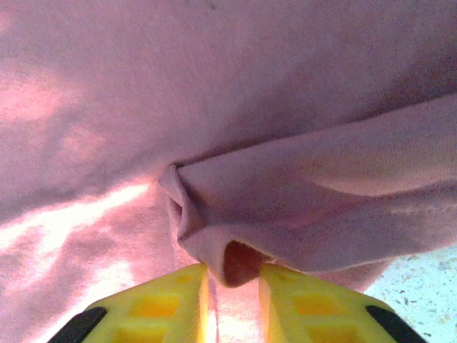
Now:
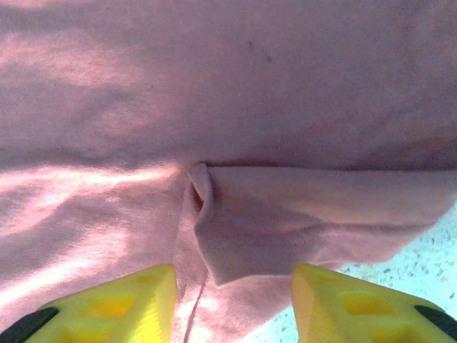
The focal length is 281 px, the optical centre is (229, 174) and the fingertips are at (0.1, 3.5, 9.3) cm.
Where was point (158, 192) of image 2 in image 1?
[144, 210]
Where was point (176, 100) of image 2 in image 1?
[127, 101]
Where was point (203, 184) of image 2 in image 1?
[175, 189]
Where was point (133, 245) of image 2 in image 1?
[140, 273]
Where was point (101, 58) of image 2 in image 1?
[41, 81]
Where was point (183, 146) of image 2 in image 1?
[148, 151]
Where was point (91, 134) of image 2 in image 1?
[60, 167]
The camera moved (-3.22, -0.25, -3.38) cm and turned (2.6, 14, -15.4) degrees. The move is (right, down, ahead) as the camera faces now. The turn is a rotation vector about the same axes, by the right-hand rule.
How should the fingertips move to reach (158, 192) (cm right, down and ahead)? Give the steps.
Match in image 1: (144, 210)
Lens distortion: small
With the camera's turn undone = (144, 210) rotated by (-2.6, -14, 15.4) degrees = (52, 191)
Shift in x = 52 − 158 = -106 px
Pixels from centre = 52 − 229 = -177 px
Depth = (focal length × move right − pixels from centre × move ahead) ÷ shift = (281 × (-3.22) − (-177) × (-3.38)) ÷ (-106) = (-904.82 − 598.26) ÷ (-106) = -1503.08 ÷ (-106) = 14.2 cm
Right of the camera = (x − centre x) × depth ÷ focal length = (158 − 229) × 14.2 ÷ 281 = -3.6 cm
Down from the camera = (y − centre y) × depth ÷ focal length = (192 − 174) × 14.2 ÷ 281 = 0.9 cm
Offset = (right, down, depth) − fingertips = (-3.6, 0.9, 14.2) − (0.1, 3.5, 9.3) = (-3.7, -2.6, 4.9) cm
Between the fingers? no
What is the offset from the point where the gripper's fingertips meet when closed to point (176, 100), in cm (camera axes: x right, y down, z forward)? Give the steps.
Match in image 1: (127, 101)
Lens distortion: small
With the camera's turn undone = (127, 101) rotated by (-2.6, -14, 15.4) degrees = (68, 70)
Shift in x = 68 − 176 = -108 px
Pixels from centre = 68 − 229 = -161 px
Depth = (focal length × move right − pixels from centre × move ahead) ÷ shift = (281 × (-3.22) − (-161) × (-3.38)) ÷ (-108) = (-904.82 − 544.18) ÷ (-108) = -1449 ÷ (-108) = 13.4 cm
Right of the camera = (x − centre x) × depth ÷ focal length = (176 − 229) × 13.4 ÷ 281 = -2.5 cm
Down from the camera = (y − centre y) × depth ÷ focal length = (100 − 174) × 13.4 ÷ 281 = -3.5 cm
Offset = (right, down, depth) − fingertips = (-2.5, -3.5, 13.4) − (0.1, 3.5, 9.3) = (-2.6, -7.0, 4.1) cm
Between the fingers? no
